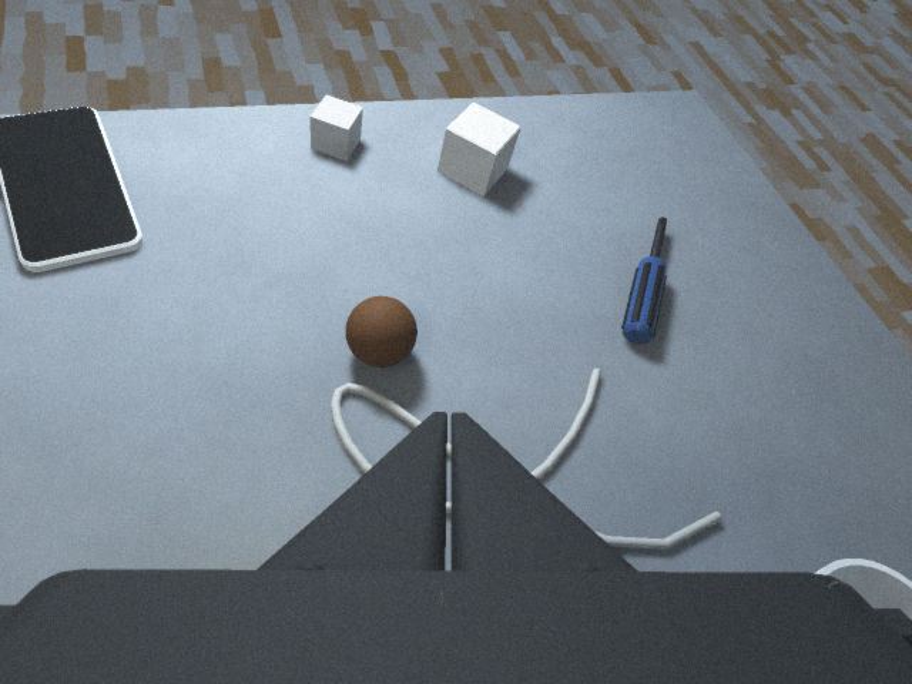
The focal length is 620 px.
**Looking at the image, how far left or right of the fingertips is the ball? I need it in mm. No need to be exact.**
Left by 39 millimetres.

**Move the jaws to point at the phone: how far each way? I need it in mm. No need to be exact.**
Left by 251 millimetres, up by 60 millimetres.

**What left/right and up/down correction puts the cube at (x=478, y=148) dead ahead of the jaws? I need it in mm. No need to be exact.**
Right by 20 millimetres, up by 89 millimetres.

